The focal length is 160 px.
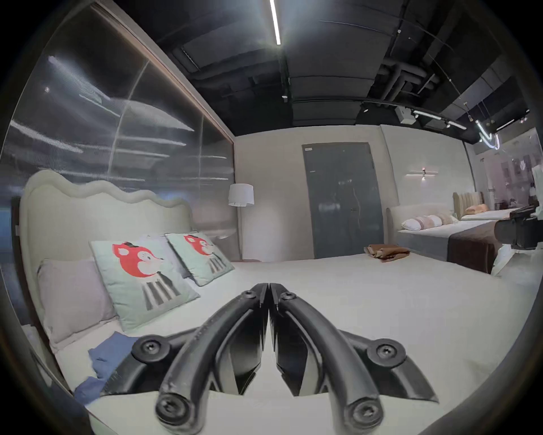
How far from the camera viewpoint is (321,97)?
2.088 m

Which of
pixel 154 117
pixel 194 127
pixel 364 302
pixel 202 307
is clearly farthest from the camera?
pixel 194 127

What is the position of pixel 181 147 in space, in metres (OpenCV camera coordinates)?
(-1.021, -0.784, 1.516)

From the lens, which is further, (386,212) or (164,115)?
(386,212)

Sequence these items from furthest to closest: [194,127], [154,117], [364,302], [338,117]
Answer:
1. [338,117]
2. [194,127]
3. [154,117]
4. [364,302]

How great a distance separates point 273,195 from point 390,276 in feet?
8.296

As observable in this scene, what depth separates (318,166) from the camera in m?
2.899

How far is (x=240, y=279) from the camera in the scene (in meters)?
0.942

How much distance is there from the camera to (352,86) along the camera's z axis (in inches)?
68.11

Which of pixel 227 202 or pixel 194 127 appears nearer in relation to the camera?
pixel 194 127

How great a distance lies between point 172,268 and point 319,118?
3338 millimetres

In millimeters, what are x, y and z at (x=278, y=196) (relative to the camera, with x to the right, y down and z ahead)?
(124, -388, 2982)

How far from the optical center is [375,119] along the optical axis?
2.734m

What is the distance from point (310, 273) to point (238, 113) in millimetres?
3735

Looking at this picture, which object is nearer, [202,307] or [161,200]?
[202,307]

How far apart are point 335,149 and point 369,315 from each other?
10.211 ft

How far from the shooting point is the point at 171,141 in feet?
4.452

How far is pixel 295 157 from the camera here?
2966 mm

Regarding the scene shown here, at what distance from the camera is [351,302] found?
1.651ft

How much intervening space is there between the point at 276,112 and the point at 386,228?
3331 mm

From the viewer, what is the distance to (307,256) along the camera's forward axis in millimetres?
2865

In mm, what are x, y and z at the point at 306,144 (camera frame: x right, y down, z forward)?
(681, -1440, 2943)

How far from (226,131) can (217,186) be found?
4.050ft
